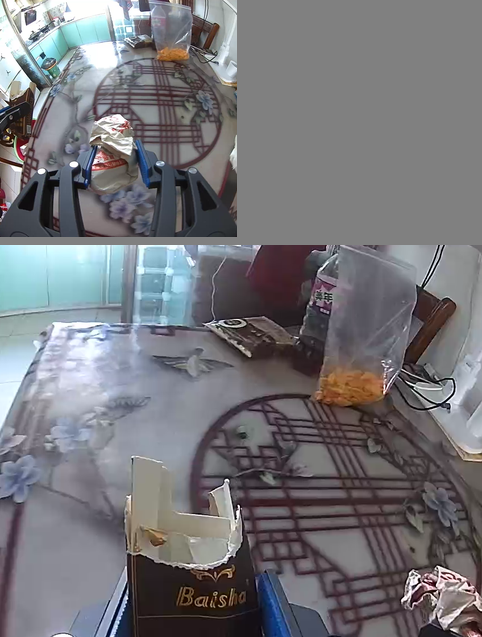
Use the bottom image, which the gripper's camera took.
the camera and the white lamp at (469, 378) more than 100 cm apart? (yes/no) No
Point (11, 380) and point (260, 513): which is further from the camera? I think point (11, 380).
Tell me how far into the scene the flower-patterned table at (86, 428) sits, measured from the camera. The camera is 40.4 cm from the flower-patterned table at (86, 428).
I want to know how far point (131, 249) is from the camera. I'd say 93.4 cm.
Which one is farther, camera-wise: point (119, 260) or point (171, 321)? Point (119, 260) is the more distant one.
